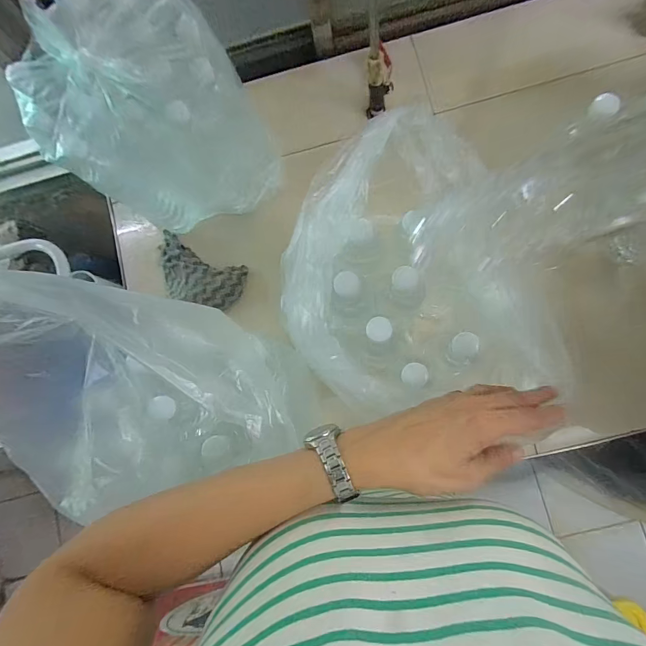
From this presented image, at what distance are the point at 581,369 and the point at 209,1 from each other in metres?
1.09

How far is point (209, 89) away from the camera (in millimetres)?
489

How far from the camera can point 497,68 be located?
831mm

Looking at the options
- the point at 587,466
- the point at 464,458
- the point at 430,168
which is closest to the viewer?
the point at 464,458

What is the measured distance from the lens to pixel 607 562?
52.15 inches

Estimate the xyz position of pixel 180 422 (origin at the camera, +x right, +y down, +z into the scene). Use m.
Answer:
(-0.143, 0.105, 0.364)

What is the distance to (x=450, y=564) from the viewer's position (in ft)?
0.62

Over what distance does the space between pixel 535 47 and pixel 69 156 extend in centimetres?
90.2

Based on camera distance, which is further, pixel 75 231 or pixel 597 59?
pixel 75 231

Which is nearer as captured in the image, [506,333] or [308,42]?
[506,333]

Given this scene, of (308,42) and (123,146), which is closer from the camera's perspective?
(123,146)

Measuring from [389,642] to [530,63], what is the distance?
1.05m

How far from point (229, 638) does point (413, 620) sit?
9.7 centimetres

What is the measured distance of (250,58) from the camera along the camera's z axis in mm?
673

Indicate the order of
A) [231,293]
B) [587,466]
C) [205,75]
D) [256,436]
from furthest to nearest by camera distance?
[587,466] → [231,293] → [205,75] → [256,436]

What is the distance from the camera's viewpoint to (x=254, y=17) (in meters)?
0.84

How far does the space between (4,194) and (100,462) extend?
2.716 feet

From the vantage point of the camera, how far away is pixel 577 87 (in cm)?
76.3

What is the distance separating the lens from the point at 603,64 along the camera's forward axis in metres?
0.72

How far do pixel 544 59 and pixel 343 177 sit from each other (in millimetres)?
799

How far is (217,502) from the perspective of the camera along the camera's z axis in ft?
0.76

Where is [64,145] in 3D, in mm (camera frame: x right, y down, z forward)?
(-307, -209, 476)

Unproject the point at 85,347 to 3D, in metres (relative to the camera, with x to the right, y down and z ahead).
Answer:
(-0.203, 0.024, 0.323)
